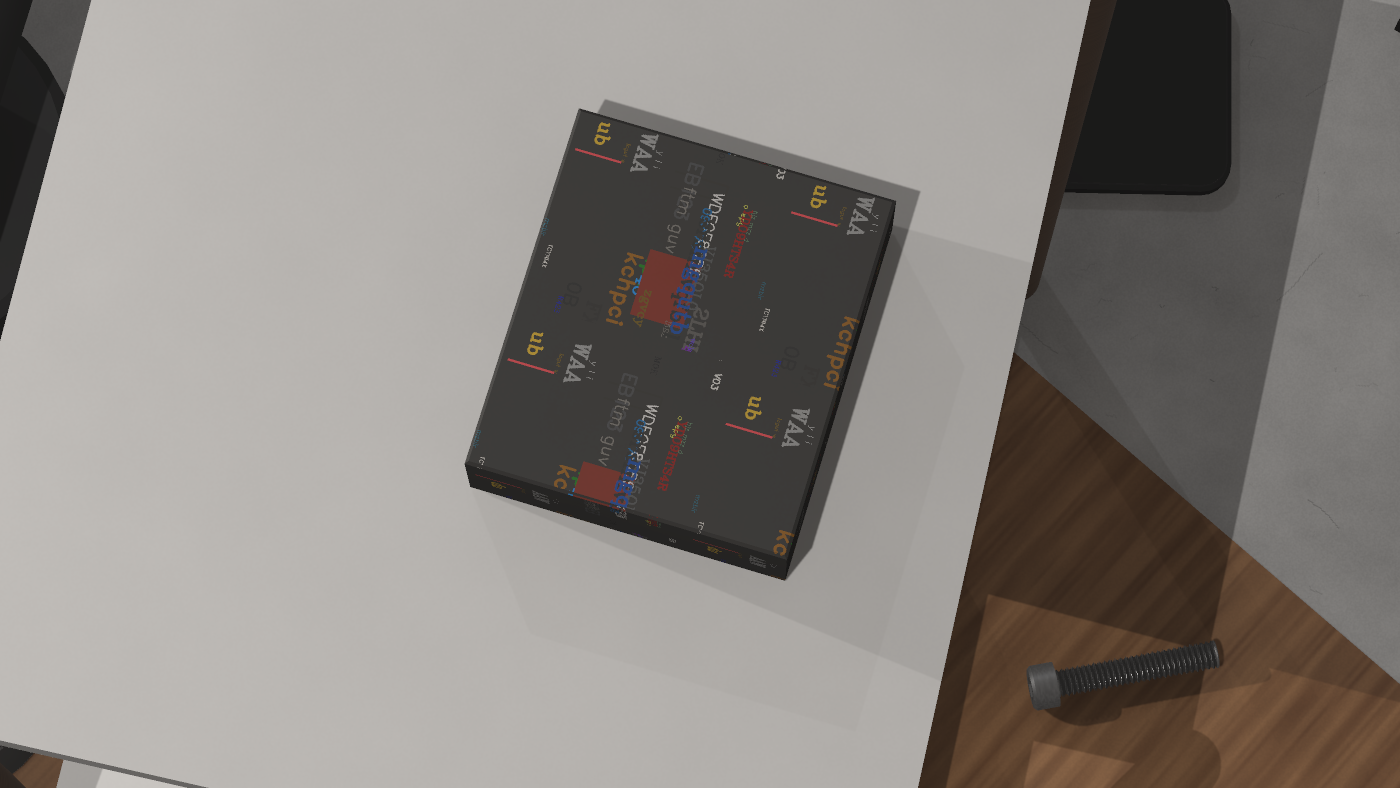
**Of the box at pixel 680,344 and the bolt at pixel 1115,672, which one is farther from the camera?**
bolt

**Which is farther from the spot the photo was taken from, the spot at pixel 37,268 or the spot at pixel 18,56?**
spot at pixel 18,56

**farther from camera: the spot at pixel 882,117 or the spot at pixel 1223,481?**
spot at pixel 1223,481

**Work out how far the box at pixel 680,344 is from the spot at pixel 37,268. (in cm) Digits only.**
16.1

